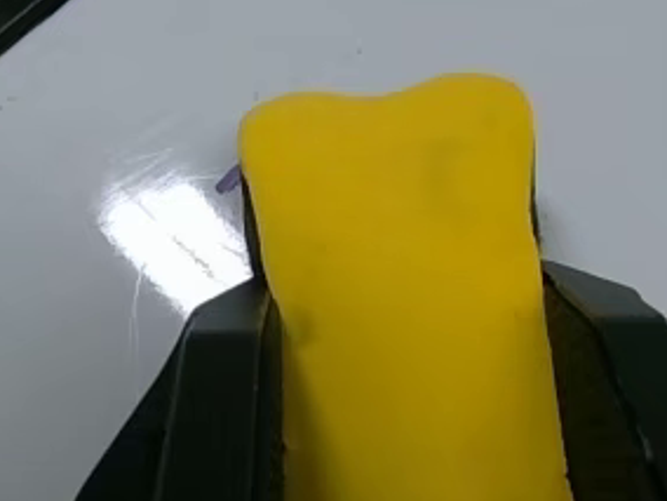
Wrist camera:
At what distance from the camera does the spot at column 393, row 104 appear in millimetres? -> about 108 mm
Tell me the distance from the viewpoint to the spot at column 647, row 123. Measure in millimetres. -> about 125 mm
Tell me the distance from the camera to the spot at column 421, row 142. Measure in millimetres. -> about 105 mm
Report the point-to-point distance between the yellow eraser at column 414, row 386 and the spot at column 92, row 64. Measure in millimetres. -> about 76 mm
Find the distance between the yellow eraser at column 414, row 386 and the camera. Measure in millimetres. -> about 91 mm
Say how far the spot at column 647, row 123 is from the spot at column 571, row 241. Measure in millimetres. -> about 20 mm
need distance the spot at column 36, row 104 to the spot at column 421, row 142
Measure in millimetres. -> about 63 mm
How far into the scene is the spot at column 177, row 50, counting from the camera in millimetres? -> about 138 mm
